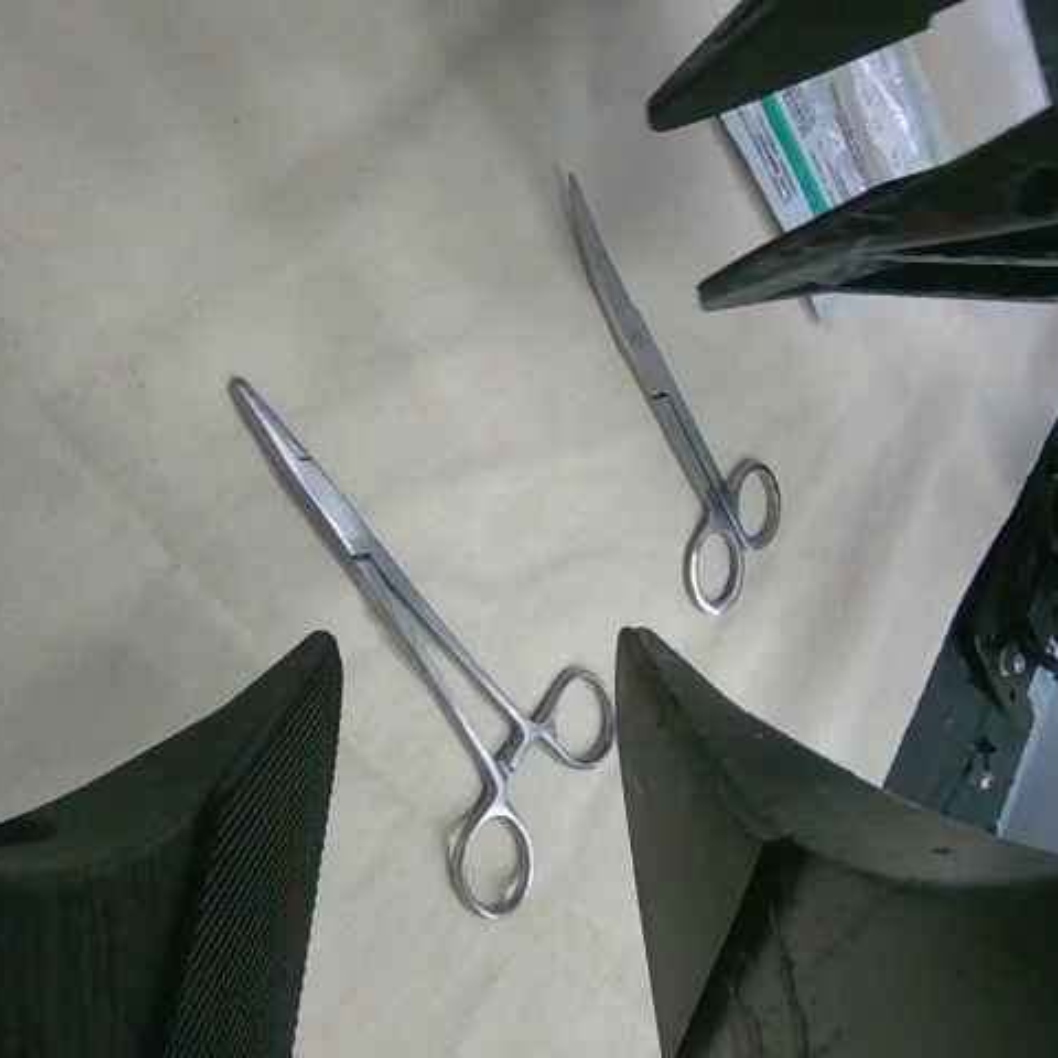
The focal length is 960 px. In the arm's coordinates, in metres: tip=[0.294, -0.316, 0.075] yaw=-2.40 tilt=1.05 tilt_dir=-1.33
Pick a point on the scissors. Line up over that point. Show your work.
Scissors: pixel (389, 589)
Going straight down, the gripper lands at: (297, 622)
Gap right in the image ≈ 0.021 m
Gap up in the image ≈ 0.005 m
Image right, in the arm's axes = (cos(yaw), sin(yaw)) = (cos(-2.40), sin(-2.40)) = (-0.737, -0.675)
Image up, in the arm's axes = (-sin(yaw), cos(yaw)) = (0.675, -0.737)
Move = gap right · image right + gap up · image up = 0.021 · (-0.737, -0.675) + 0.005 · (0.675, -0.737) = (-0.012, -0.018) m
New position = tip + move = (0.294, -0.316) + (-0.012, -0.018) = (0.282, -0.334) m
Distance to move = √((-0.012)² + (-0.018)²) = 0.022 m
Lined up already (within 0.02 m)? 0.022 ≥ 0.02, so no
